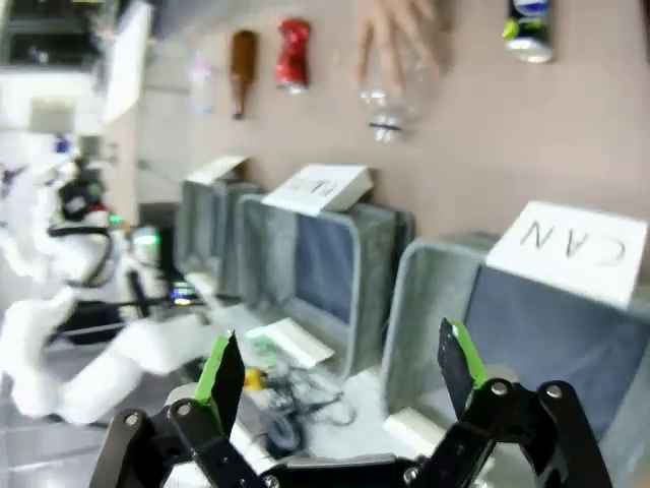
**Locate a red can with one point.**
<293, 53>

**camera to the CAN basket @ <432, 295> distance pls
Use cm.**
Around 40.7 cm.

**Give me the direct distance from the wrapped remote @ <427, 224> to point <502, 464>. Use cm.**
Can't see any wrapped remote.

